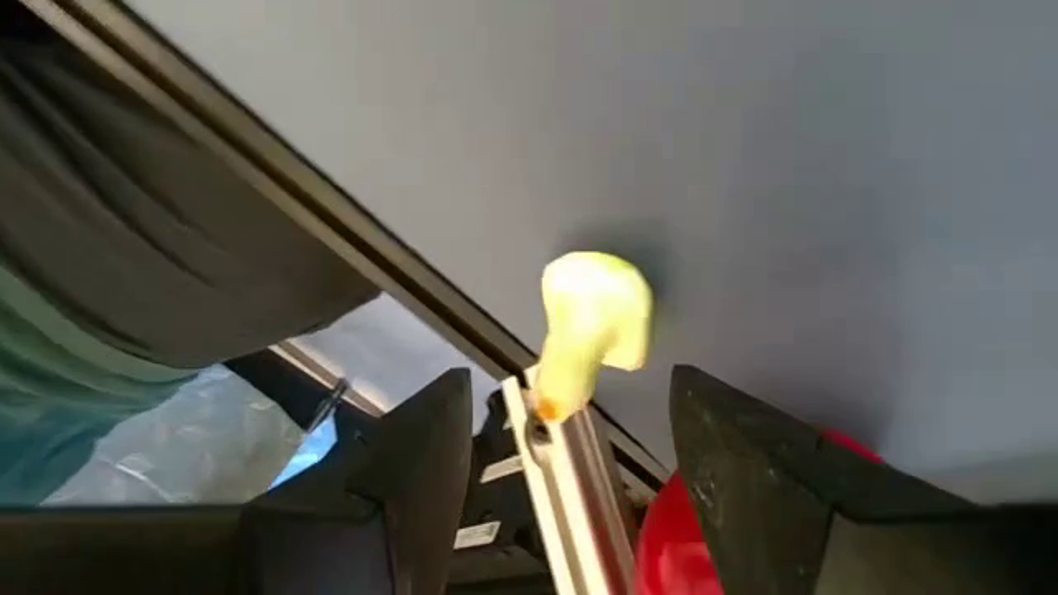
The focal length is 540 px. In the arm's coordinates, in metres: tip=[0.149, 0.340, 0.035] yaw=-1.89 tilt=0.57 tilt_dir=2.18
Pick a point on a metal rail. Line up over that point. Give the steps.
Metal rail: at (414, 298)
Going straight down, the gripper lands at: (598, 341)
Gap right in the picture ≈ -0.053 m
Gap up in the picture ≈ -0.013 m (measured parallel to the ground, though from here the point appears above the landing spot)
Picture right, in the arm's axes = (cos(yaw), sin(yaw)) = (cos(-1.89), sin(-1.89)) = (-0.314, -0.949)
Picture up, in the arm's axes = (-sin(yaw), cos(yaw)) = (0.949, -0.314)
Move = gap right * picture right + gap up * picture up = -0.053 * (-0.314, -0.949) + (-0.013) * (0.949, -0.314) = (0.004, 0.054) m
New position = tip + move = (0.149, 0.340) + (0.004, 0.054) = (0.153, 0.394) m
Distance to move = sqrt(0.004^2 + 0.054^2) = 0.054 m
Already lined up (within 0.02 m)? 0.054 >= 0.02, so no
